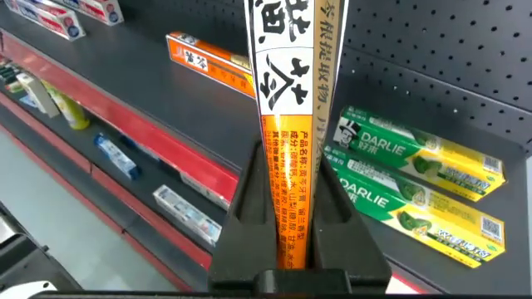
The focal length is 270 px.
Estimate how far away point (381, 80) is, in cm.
44.4
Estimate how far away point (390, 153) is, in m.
0.330
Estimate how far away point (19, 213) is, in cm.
121.1
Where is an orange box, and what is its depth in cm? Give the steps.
Location: (213, 61)
Endpoints: (206, 76), (219, 48)
Size in pixels = sqrt((219 - 206)**2 + (76 - 48)**2) = 31 px
Physical size ~ 5.2 cm
Depth = focal length * physical size / size in pixels = 270 * 5.2 / 31 = 45.3 cm
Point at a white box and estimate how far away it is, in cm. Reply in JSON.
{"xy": [32, 85], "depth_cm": 84.7}
